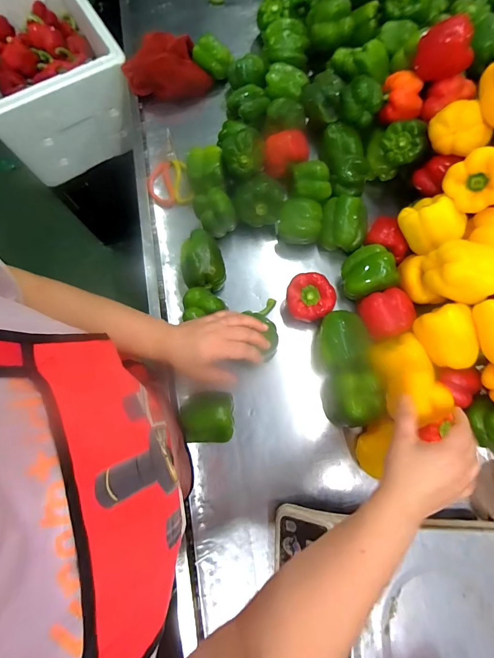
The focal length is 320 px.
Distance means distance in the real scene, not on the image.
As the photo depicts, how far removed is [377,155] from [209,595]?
0.787 metres

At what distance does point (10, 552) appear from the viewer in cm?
19.2

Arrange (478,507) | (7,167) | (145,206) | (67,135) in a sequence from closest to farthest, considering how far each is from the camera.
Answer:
(478,507) → (145,206) → (67,135) → (7,167)

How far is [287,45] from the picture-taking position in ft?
2.048

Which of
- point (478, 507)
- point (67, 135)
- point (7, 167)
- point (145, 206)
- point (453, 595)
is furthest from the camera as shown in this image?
point (7, 167)

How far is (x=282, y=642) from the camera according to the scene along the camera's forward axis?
30.2 cm

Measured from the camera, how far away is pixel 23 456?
21.2cm

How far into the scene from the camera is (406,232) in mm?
508

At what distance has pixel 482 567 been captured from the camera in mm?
419

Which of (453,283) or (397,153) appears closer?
(453,283)

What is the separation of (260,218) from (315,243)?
11.7cm

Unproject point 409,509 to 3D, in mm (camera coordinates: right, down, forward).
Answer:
(165, 179, 335)

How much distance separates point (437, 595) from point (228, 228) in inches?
24.10

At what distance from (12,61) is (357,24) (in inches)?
35.22

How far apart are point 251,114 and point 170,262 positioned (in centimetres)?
35.5

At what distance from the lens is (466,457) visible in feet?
1.150

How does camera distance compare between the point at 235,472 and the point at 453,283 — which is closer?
the point at 453,283

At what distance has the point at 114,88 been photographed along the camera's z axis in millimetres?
724

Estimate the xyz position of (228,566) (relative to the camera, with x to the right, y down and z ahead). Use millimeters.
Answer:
(-26, 356, 522)

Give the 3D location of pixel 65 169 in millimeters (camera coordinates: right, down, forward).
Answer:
(-488, -439, 857)

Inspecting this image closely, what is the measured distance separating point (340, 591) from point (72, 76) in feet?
3.145

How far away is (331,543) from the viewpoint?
34.7 cm

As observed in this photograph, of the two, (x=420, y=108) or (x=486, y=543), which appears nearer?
(x=486, y=543)
